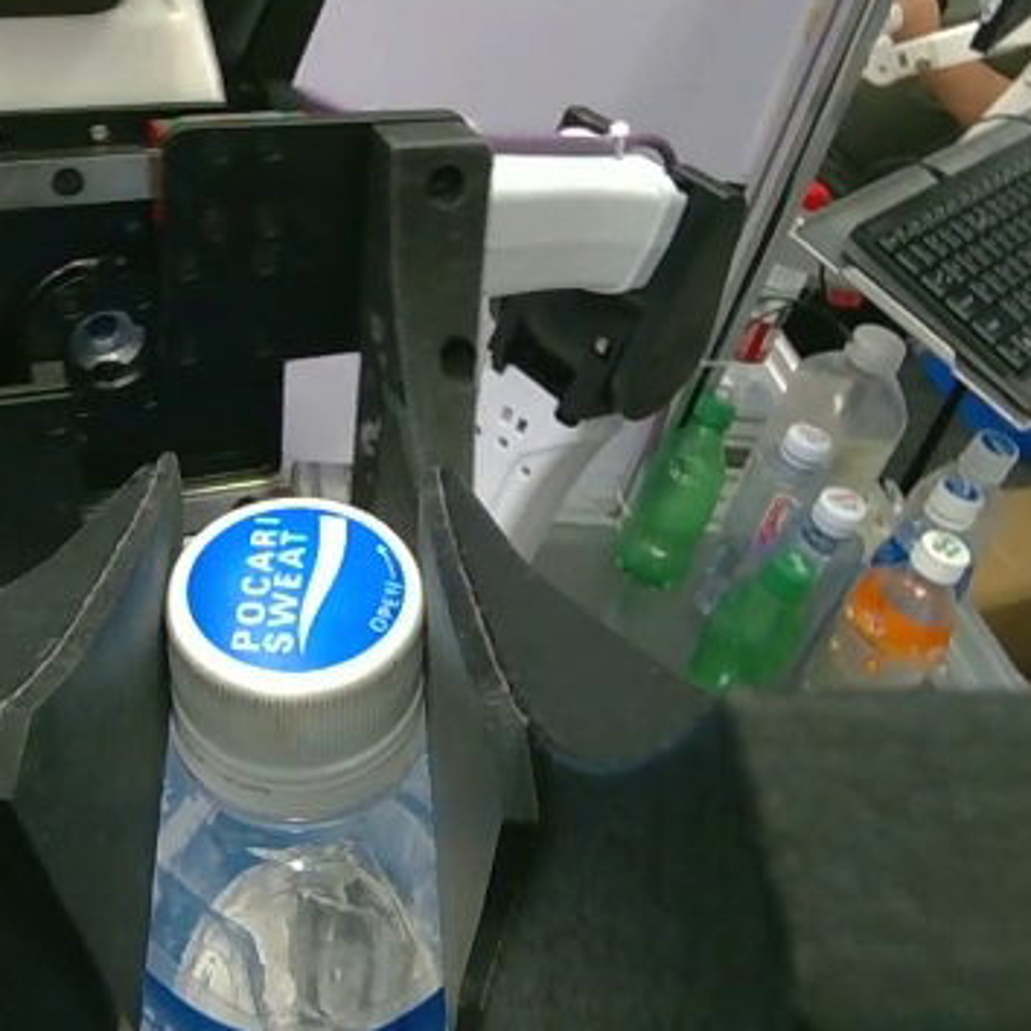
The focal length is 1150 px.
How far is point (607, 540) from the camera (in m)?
0.974
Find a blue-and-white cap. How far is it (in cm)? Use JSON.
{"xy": [295, 595], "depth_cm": 12.9}
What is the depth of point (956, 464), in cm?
80.5
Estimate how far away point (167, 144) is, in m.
0.205
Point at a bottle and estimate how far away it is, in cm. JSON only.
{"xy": [677, 496], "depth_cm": 90.9}
